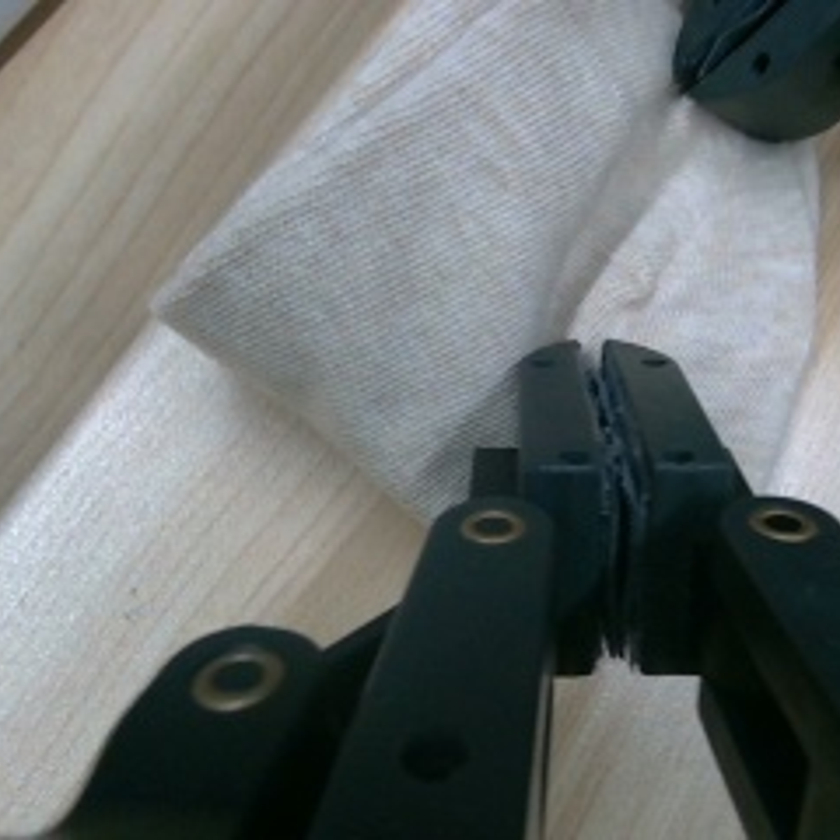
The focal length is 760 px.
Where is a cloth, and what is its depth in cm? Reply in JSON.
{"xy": [512, 204], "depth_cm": 8.8}
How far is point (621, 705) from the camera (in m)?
0.112
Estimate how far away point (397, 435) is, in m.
0.089
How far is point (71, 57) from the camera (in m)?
0.123
